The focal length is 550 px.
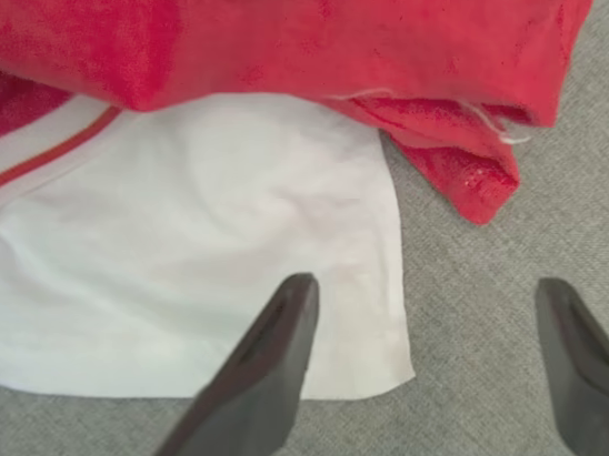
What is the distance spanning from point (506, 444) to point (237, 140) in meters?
0.130

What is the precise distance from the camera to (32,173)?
0.174m

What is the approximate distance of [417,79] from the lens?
0.127 m

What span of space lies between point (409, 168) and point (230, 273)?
2.62 inches

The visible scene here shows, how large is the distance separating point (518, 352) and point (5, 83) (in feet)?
0.584

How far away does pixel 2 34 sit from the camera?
0.399 ft

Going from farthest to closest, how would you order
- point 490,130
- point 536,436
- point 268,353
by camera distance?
point 536,436
point 490,130
point 268,353

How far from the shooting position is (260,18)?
0.126 meters

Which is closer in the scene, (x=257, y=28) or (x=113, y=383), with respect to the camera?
(x=257, y=28)

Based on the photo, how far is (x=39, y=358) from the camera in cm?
16.9

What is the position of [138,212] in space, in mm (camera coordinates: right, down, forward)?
(-48, -4, 171)

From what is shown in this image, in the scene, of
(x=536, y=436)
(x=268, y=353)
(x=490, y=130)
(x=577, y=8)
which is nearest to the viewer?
(x=268, y=353)

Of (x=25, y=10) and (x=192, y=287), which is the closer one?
(x=25, y=10)

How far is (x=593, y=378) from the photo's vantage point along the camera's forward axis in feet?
0.243

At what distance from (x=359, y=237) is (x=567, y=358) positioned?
0.095 meters

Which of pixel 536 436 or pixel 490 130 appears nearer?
pixel 490 130

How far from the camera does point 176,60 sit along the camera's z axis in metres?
0.135

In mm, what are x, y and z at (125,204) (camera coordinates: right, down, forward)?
(-52, -7, 172)

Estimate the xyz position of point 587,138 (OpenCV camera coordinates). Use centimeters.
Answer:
(10.0, -3.2, 18.0)

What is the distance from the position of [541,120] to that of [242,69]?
0.239 feet

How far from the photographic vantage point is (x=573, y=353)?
7.9 cm

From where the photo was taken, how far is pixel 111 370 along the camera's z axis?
0.563ft
